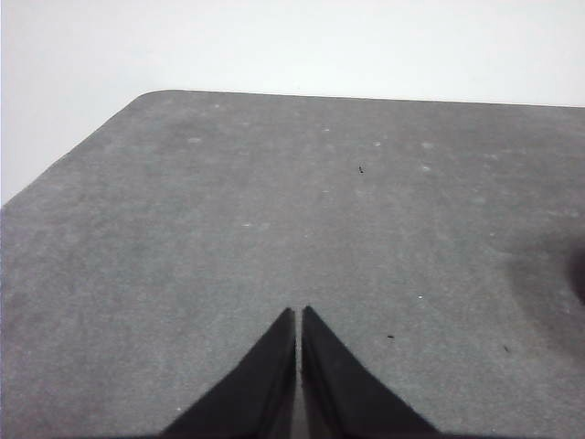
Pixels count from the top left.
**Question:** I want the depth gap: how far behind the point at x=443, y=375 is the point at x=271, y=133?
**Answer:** Approximately 30.9 centimetres.

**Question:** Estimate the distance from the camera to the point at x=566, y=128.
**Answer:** Approximately 60.7 centimetres.

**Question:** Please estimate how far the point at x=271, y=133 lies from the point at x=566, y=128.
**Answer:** Approximately 43.0 centimetres.

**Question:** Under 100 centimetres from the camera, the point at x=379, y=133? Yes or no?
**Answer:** Yes.

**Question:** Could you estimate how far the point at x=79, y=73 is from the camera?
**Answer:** Approximately 67.0 centimetres.

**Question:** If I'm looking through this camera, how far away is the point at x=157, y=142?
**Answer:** Approximately 51.5 centimetres.

